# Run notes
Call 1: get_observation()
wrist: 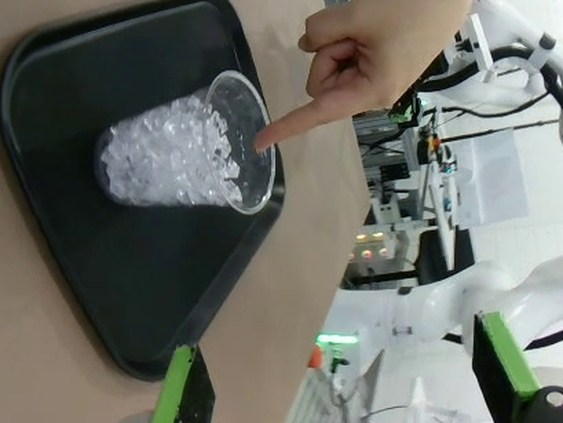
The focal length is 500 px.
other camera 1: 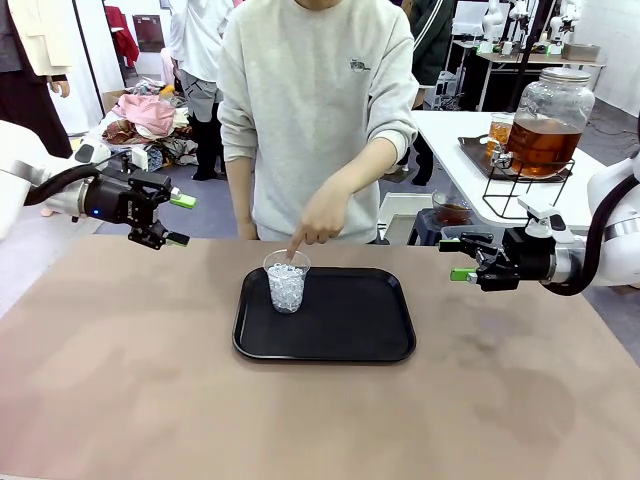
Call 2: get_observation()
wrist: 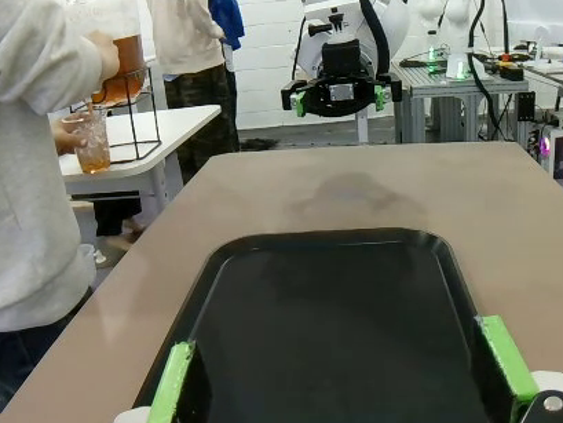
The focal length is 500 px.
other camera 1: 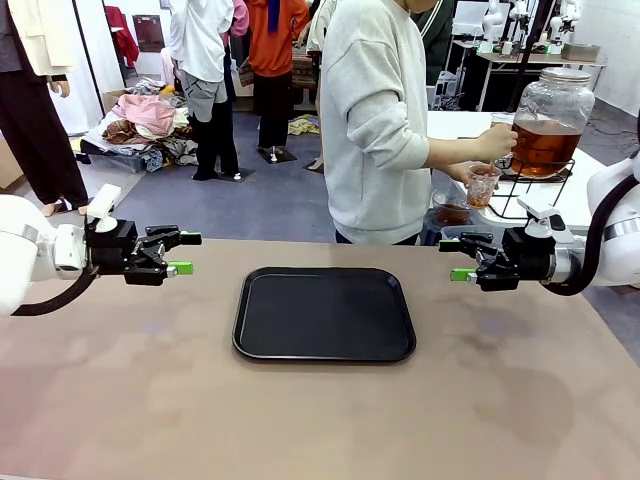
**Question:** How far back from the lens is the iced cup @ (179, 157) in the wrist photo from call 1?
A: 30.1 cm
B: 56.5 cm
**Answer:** A

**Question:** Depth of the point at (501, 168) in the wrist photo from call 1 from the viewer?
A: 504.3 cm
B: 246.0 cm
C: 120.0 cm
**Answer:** B

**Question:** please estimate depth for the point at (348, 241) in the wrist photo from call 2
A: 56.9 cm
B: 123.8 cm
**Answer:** A

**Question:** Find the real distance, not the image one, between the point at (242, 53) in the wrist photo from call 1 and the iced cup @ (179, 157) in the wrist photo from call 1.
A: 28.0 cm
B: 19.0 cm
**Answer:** A

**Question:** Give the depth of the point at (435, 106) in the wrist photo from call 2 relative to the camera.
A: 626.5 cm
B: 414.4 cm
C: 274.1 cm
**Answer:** C

